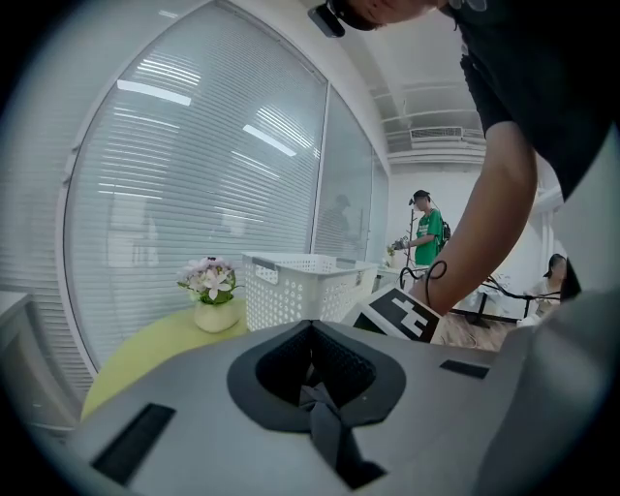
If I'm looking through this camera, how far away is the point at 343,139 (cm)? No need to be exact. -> 108 centimeters
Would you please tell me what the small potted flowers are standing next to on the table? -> They are standing next to a white plastic basket.
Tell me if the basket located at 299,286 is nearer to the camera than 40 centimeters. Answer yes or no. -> yes
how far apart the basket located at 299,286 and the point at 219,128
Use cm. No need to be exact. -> 67 centimeters
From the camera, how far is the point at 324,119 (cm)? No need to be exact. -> 85 centimeters
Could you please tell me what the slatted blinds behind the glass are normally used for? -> They are normally used to control light and give privacy.
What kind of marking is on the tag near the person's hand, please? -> It has a blocky black-and-white pattern, like a fiducial marker.
